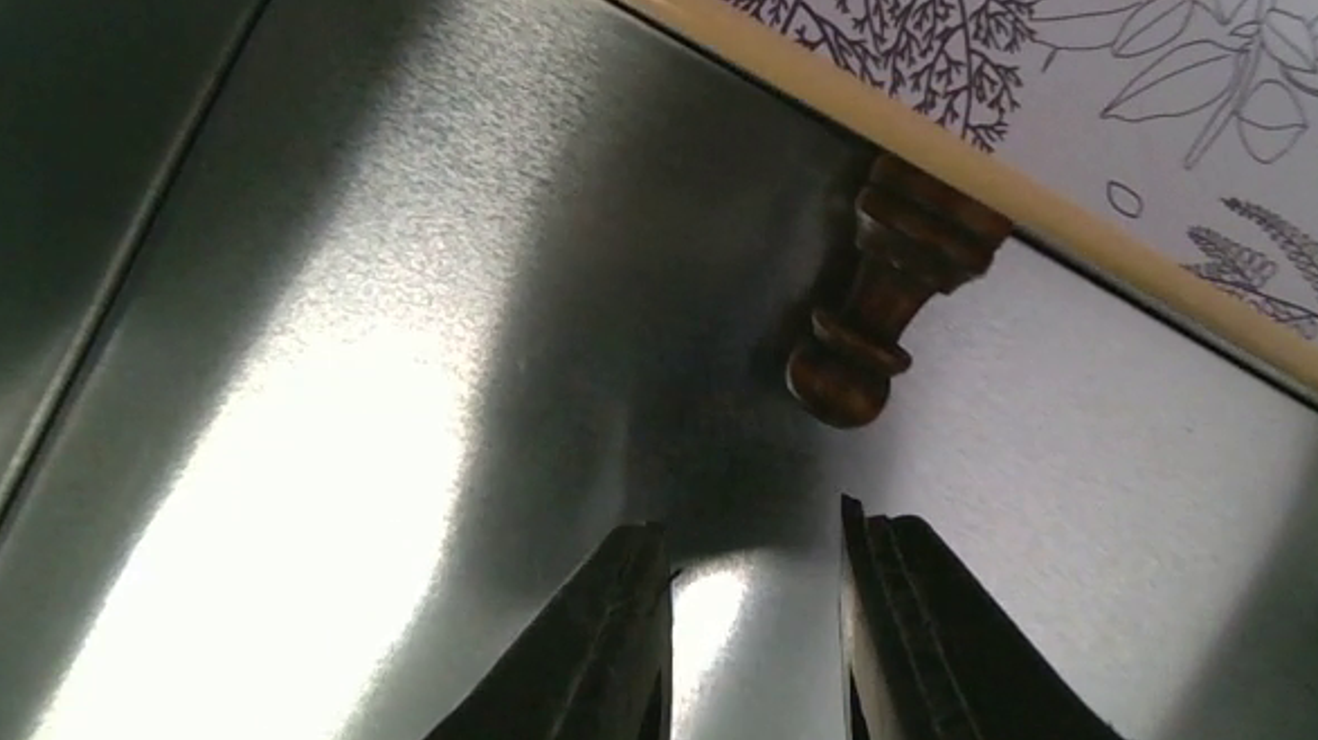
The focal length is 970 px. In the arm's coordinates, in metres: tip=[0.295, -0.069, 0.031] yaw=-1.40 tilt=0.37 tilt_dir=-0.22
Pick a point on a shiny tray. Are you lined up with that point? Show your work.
Shiny tray: at (327, 223)
Where the gripper would land: (757, 508)
Error right in the image ≈ -0.046 m
Error up in the image ≈ 0.034 m
Image right, in the arm's axes = (cos(yaw), sin(yaw)) = (cos(-1.40), sin(-1.40)) = (0.170, -0.985)
Image up, in the arm's axes = (-sin(yaw), cos(yaw)) = (0.985, 0.170)
Move = error right × image right + error up × image up = -0.046 × (0.170, -0.985) + 0.034 × (0.985, 0.170) = (0.026, 0.051) m
New position = tip + move = (0.295, -0.069) + (0.026, 0.051) = (0.321, -0.018) m
Length of the move = √(0.026² + 0.051²) = 0.057 m
Lined up (within 0.02 m)? 0.057 ≥ 0.02, so no
